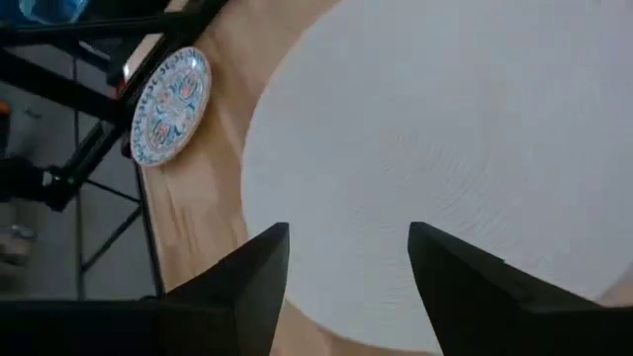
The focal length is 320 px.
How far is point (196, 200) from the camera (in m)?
0.435
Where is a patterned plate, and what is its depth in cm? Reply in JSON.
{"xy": [174, 97], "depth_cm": 53.0}
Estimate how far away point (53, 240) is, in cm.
264.2
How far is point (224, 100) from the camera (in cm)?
45.9
